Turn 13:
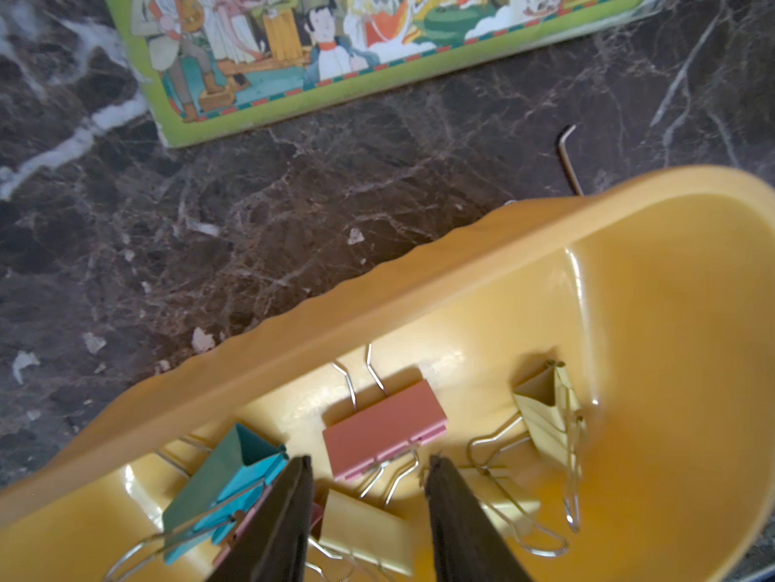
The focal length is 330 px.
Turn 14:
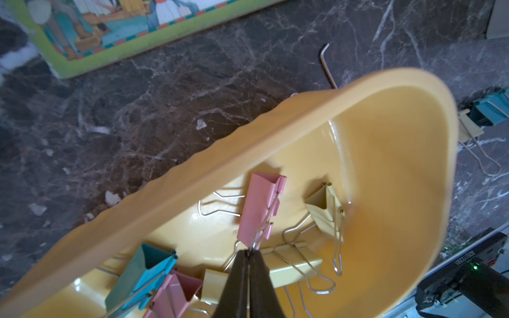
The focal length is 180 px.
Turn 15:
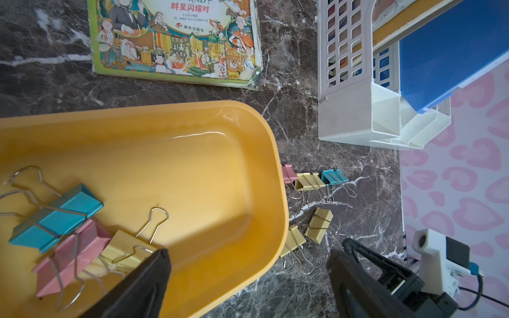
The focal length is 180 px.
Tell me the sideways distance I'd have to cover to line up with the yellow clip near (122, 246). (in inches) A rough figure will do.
Left: 4 in

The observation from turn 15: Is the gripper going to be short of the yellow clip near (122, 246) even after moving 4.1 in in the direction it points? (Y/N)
N

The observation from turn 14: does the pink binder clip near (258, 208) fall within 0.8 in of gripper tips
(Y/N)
N

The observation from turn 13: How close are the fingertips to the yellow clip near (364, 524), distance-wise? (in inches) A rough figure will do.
3 in

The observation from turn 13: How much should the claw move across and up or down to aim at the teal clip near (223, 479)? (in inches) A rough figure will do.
Left: 2 in and down: 1 in

